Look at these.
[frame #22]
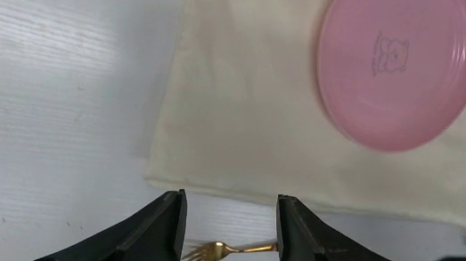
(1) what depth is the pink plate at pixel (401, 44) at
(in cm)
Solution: ~35.7 centimeters
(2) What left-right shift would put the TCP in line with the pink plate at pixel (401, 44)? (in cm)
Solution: Right 16.6 centimeters
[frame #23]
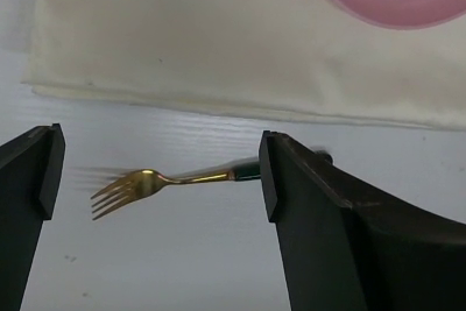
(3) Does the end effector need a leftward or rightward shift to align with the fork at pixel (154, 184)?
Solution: Left
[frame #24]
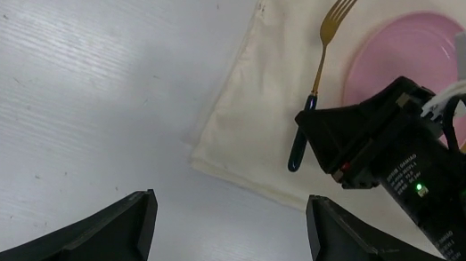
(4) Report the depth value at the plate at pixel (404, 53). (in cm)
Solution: ~41.9 centimeters
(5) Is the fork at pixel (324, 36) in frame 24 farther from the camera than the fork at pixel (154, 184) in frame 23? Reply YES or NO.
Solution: YES
